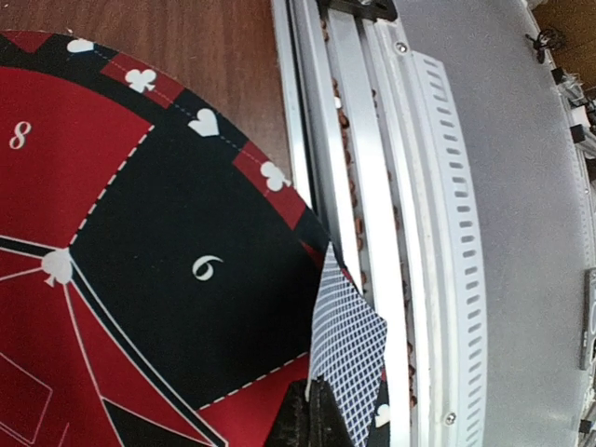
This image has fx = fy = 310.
1. From this vantage point, how far off is pixel (x=454, y=98) (cm)?
22.4
2. How far off is pixel (x=303, y=362) from whoever took this picture (cm)?
14.6
3. What is the distance between the camera and pixel (x=317, y=249) (cm)?
15.6
4. is pixel (x=572, y=270) closer than 80cm to the camera
(Y/N)
Y.
